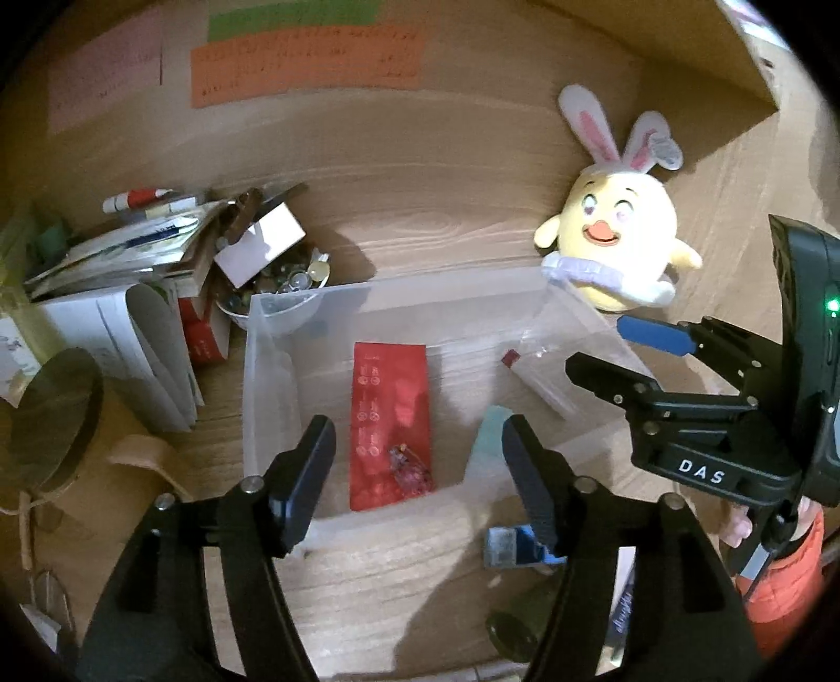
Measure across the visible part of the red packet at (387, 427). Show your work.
True size ≈ 5.4 cm
Edge pixels: (350, 427), (430, 427)
Size in pixels = 430 - 350 = 80 px
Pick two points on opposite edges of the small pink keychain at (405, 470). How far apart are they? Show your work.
True size ≈ 2.2 cm
Edge pixels: (392, 475), (425, 464)
Size in pixels = √((425 - 392)² + (475 - 464)²) = 35 px
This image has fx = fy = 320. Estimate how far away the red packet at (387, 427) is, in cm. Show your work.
Distance from the camera = focal length × true size / size in pixels = 320 × 5.4 / 80 = 21.6 cm
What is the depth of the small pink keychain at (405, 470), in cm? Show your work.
Distance from the camera = focal length × true size / size in pixels = 320 × 2.2 / 35 = 20.1 cm
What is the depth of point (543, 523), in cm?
7.0
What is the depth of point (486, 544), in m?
0.168
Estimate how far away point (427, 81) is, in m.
0.232
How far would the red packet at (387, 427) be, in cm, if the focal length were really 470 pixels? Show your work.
Distance from the camera = focal length × true size / size in pixels = 470 × 5.4 / 80 = 31.7 cm
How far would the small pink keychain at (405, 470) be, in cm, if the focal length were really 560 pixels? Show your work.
Distance from the camera = focal length × true size / size in pixels = 560 × 2.2 / 35 = 35.2 cm
